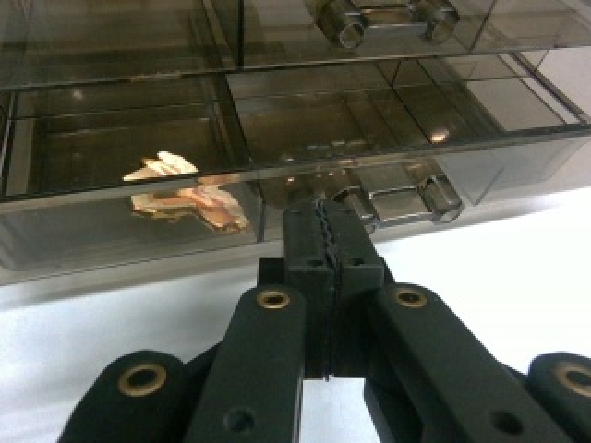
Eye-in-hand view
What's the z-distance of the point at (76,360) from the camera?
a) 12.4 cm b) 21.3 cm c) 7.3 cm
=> a) 12.4 cm
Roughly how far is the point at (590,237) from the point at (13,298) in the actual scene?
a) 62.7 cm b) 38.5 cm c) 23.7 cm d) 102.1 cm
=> c) 23.7 cm
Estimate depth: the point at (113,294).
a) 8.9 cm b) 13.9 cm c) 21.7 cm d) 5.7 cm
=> b) 13.9 cm
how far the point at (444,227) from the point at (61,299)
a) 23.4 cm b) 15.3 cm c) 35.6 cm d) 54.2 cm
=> b) 15.3 cm
